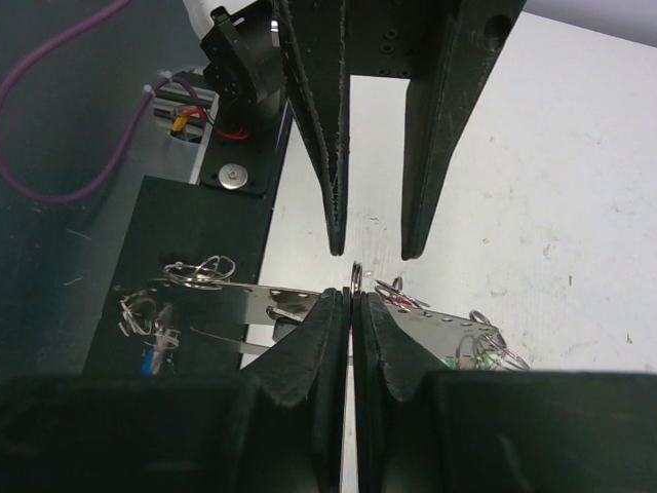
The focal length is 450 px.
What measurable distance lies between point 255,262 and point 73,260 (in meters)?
0.169

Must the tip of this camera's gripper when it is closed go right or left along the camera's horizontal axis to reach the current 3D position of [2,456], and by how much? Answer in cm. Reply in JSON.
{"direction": "left", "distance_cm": 3.0}

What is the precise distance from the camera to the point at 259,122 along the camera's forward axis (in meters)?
0.479

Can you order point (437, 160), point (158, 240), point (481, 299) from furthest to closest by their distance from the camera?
point (481, 299) → point (158, 240) → point (437, 160)

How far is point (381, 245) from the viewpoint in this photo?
480mm

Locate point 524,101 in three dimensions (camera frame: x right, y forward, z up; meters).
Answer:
(0.258, 0.569, 0.192)

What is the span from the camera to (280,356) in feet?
0.297

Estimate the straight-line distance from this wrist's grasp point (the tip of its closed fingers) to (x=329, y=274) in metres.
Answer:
0.314

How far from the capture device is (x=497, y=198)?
0.518 meters

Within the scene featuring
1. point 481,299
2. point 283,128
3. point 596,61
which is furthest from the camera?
point 596,61

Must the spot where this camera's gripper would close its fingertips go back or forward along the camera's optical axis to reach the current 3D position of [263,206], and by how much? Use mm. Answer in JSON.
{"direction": "forward", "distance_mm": 324}

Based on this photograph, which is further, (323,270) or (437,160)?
(323,270)

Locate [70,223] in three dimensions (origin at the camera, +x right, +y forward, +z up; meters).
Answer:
(-0.249, 0.447, 0.022)

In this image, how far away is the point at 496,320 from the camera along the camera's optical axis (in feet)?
1.544

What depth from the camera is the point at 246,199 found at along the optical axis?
1.552ft

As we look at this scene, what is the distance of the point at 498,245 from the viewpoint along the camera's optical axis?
49.9 cm

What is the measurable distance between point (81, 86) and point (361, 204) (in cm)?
32.6

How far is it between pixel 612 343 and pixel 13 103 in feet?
2.279

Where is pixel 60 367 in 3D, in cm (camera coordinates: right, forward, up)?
(-23.6, 40.7, -10.6)

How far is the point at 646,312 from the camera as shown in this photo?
0.498 m

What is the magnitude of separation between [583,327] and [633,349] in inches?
2.59

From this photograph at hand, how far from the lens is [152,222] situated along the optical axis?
45.3 centimetres

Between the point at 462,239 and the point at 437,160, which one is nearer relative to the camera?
the point at 437,160

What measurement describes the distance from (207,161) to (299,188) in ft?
0.324

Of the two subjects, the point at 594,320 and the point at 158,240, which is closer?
the point at 158,240

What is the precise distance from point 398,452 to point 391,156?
486 millimetres

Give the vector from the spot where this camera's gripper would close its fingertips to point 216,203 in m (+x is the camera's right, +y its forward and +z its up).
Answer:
(-0.122, 0.317, 0.062)
